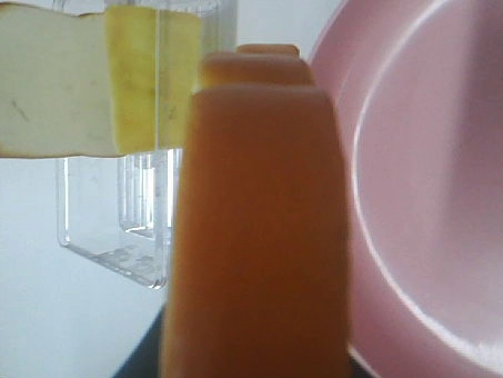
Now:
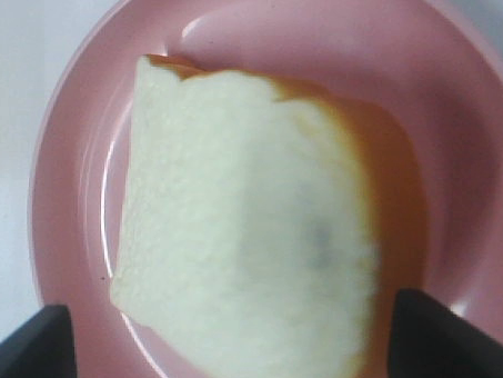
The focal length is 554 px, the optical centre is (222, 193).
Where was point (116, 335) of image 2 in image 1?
[364, 274]
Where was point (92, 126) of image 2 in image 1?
[346, 77]
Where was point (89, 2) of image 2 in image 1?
out of view
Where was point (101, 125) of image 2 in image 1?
[355, 75]
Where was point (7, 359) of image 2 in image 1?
on the gripper
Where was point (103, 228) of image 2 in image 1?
[352, 174]
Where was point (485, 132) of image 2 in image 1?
out of view
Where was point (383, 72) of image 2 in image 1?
out of view
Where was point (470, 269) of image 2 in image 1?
out of view
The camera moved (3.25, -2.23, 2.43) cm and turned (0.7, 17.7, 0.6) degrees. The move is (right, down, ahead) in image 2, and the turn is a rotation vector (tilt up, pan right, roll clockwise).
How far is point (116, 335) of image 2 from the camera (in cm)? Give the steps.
In image 1: (364, 274)
Lens distortion: small
With the camera's turn undone = (364, 274) rotated by (-0.7, -17.7, -0.6) degrees = (191, 278)
Parallax in x = 191 - 116 = 75 px
Pixels from centre = 191 - 222 = -31 px
Depth = (focal length · move right - pixels from centre · move ahead) / parallax = (554 · 3.25 - (-31) · 2.43) / 75 = (1800.5 - (-75.33)) / 75 = 1875.83 / 75 = 25.0 cm
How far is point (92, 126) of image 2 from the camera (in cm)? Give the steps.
In image 1: (346, 77)
Lens distortion: small
With the camera's turn undone = (346, 77) rotated by (-0.7, -17.7, -0.6) degrees = (171, 86)
Parallax in x = 171 - 92 = 79 px
Pixels from centre = 171 - 222 = -51 px
Depth = (focal length · move right - pixels from centre · move ahead) / parallax = (554 · 3.25 - (-51) · 2.43) / 79 = (1800.5 - (-123.93)) / 79 = 1924.43 / 79 = 24.4 cm
